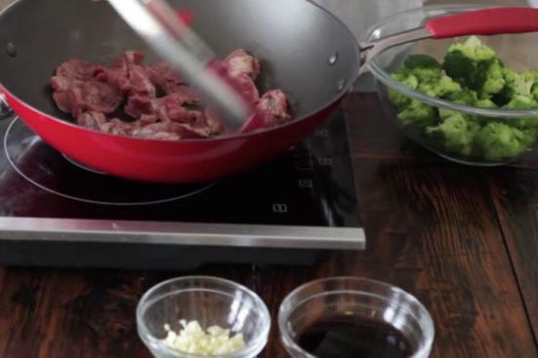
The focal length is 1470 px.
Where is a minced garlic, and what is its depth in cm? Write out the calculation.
Pixel: (202, 339)
Opposite edges: (167, 336), (244, 343)
Apparent size = √((244 − 167)² + (343 − 336)²) = 77 px
Actual size ≈ 6.1 cm
Depth = focal length × actual size ÷ apparent size = 1470 × 6.1 ÷ 77 = 116.5 cm
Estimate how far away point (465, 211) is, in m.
1.345
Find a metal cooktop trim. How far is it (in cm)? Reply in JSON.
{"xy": [146, 232], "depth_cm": 122.0}
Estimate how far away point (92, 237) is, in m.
1.220
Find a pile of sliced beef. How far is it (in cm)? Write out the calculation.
Pixel: (152, 97)
Opposite edges: (53, 95), (287, 102)
Apparent size = √((287 − 53)² + (102 − 95)²) = 234 px
Actual size ≈ 21.9 cm
Depth = focal length × actual size ÷ apparent size = 1470 × 21.9 ÷ 234 = 137.6 cm
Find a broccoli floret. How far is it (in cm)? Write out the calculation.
Pixel: (503, 140)
Opposite edges: (475, 141), (535, 139)
Apparent size = √((535 − 475)² + (141 − 139)²) = 60 px
Actual size ≈ 5.6 cm
Depth = focal length × actual size ÷ apparent size = 1470 × 5.6 ÷ 60 = 137.2 cm
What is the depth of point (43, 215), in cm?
123.8
